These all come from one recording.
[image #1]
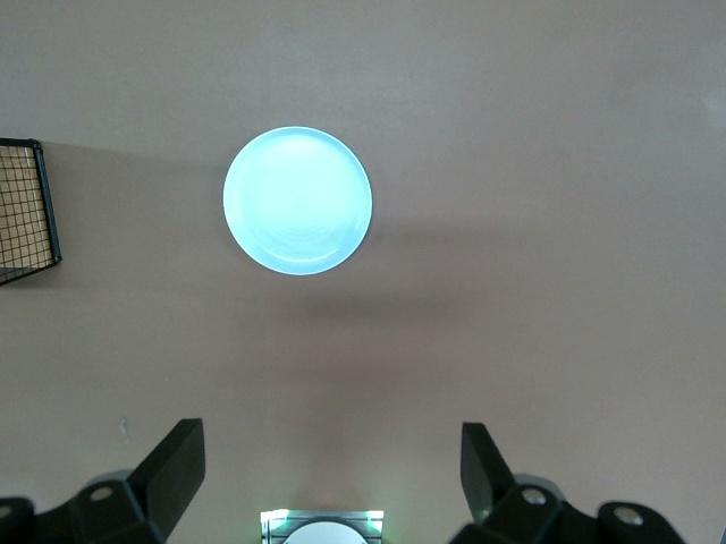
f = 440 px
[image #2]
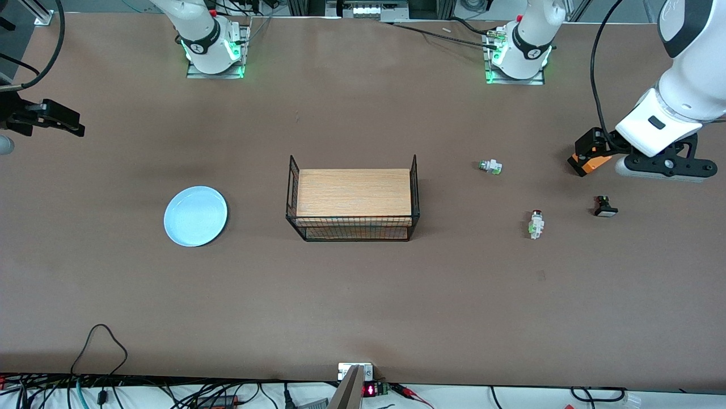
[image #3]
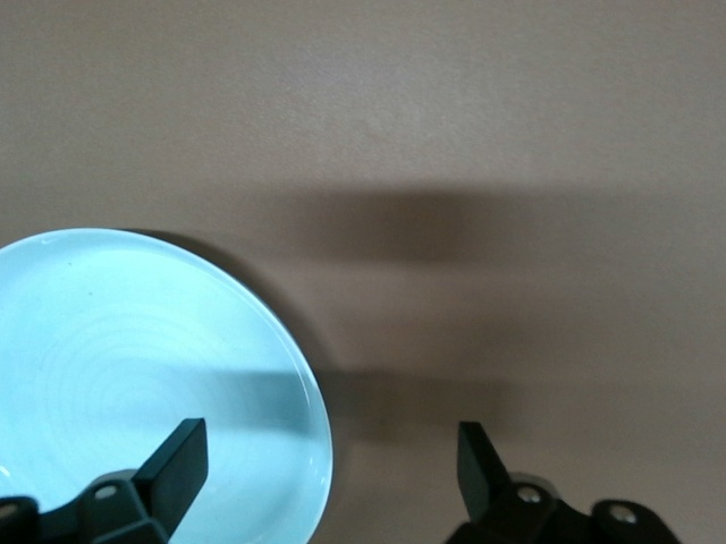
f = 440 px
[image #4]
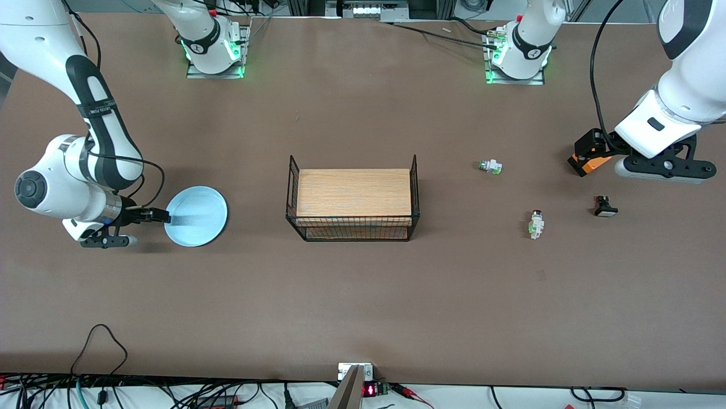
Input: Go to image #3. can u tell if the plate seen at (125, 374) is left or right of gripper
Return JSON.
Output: {"answer": "left"}
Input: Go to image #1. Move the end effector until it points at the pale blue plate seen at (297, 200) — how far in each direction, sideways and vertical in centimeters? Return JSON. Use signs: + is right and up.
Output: {"right_cm": -7.3, "up_cm": 10.6}
